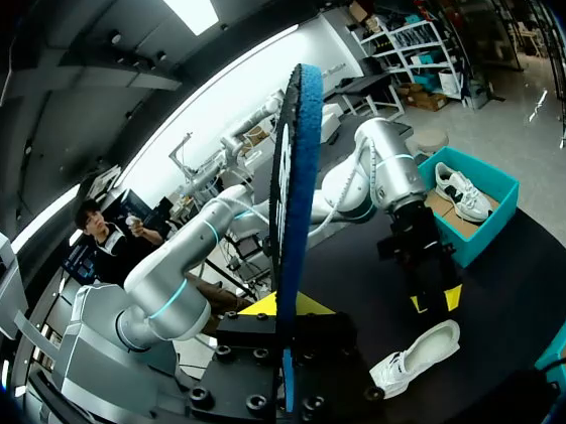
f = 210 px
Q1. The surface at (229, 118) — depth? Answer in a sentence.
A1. It's 4.16 m away.

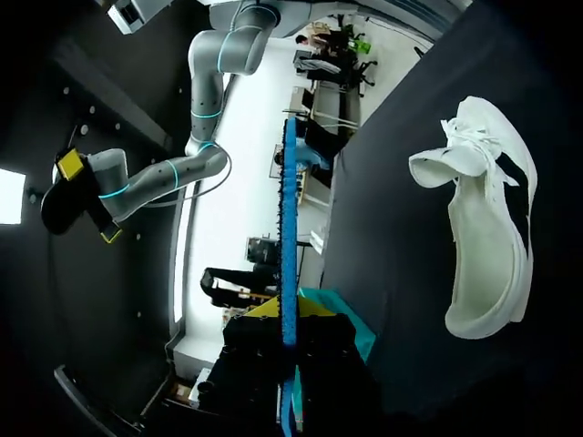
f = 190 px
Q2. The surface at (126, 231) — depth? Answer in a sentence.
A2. It's 2.15 m away.

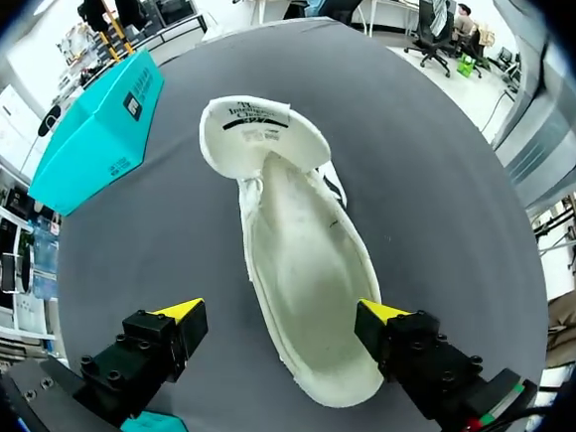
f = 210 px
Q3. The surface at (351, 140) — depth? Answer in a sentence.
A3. It's 0.27 m away.

